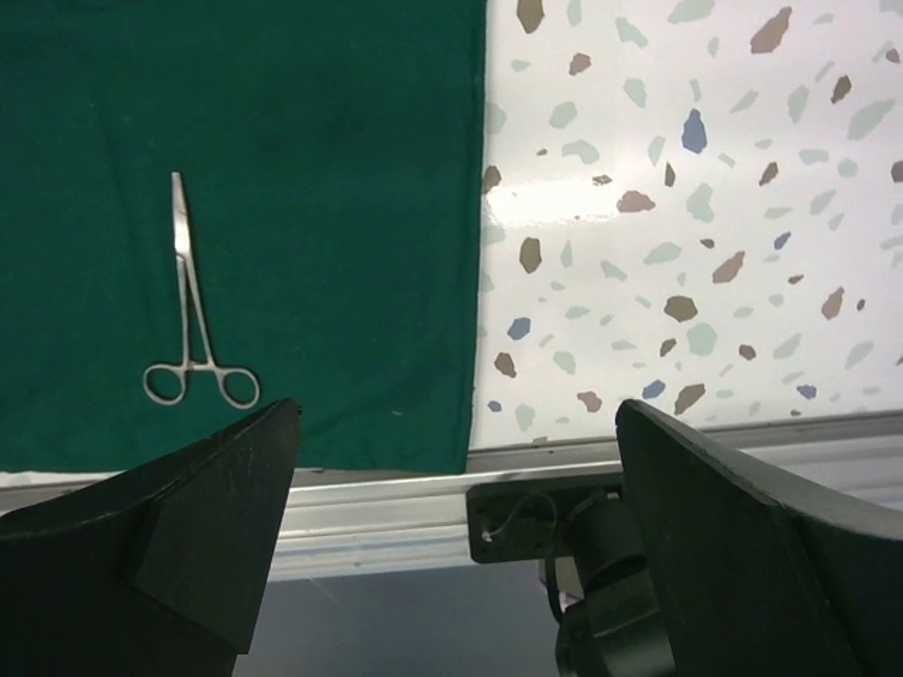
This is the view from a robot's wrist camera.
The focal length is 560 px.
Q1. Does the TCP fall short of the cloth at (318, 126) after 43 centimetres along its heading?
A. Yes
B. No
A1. B

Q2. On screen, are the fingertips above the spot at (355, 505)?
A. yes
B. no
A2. A

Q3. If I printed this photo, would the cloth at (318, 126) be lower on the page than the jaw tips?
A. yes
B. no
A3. B

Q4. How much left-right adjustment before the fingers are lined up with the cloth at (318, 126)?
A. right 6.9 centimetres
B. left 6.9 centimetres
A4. B

